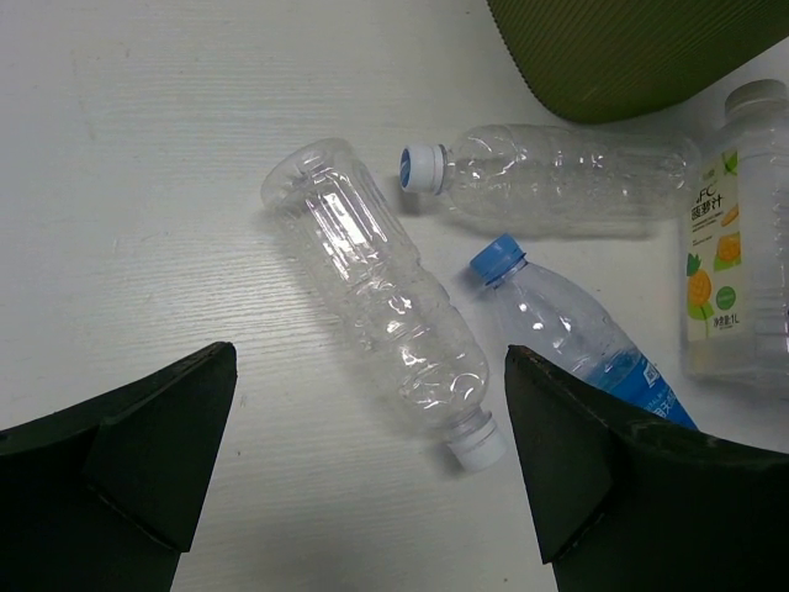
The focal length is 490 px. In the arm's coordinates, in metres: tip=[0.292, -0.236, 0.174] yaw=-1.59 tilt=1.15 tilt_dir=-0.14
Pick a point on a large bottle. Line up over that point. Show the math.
Large bottle: at (557, 179)
Going straight down, the gripper lands at: (308, 387)
Offset right in the image ~ 0.155 m
Offset up in the image ~ 0.139 m
Image right, in the arm's axes = (cos(yaw), sin(yaw)) = (cos(-1.59), sin(-1.59)) = (-0.019, -1.000)
Image up, in the arm's axes = (-sin(yaw), cos(yaw)) = (1.000, -0.019)
Move = offset right * image right + offset up * image up = 0.155 * (-0.019, -1.000) + 0.139 * (1.000, -0.019) = (0.136, -0.158) m
New position = tip + move = (0.292, -0.236) + (0.136, -0.158) = (0.428, -0.394) m
Length of the move = sqrt(0.136**2 + (-0.158)**2) = 0.208 m
Already lined up (within 0.02 m)? 0.208 >= 0.02, so no
